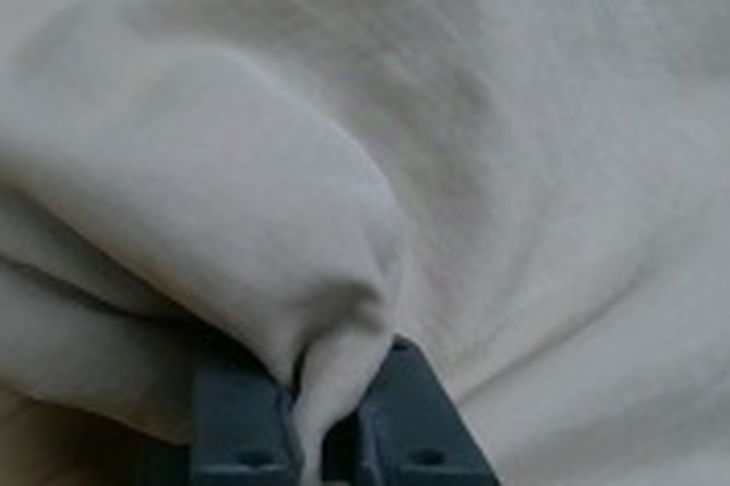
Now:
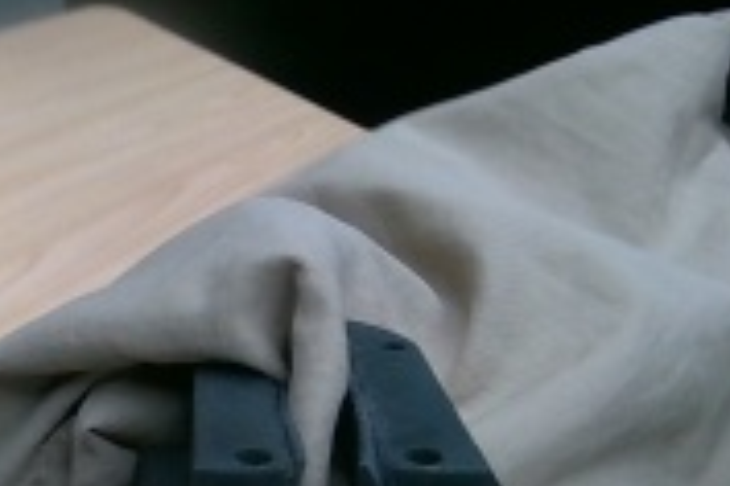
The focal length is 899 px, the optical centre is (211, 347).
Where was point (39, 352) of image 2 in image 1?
moved
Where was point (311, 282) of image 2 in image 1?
moved
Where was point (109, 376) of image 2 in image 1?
moved
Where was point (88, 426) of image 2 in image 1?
moved
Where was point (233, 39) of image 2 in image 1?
out of view
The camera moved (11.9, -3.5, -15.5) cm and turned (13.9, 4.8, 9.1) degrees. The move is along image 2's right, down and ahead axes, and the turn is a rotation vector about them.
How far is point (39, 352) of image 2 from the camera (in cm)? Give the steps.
Same point in image 1: it moved, so can't triangulate
Estimated depth ≈ 11.3 cm
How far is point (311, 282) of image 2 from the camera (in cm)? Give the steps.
Same point in image 1: it moved, so can't triangulate
Estimated depth ≈ 9.9 cm
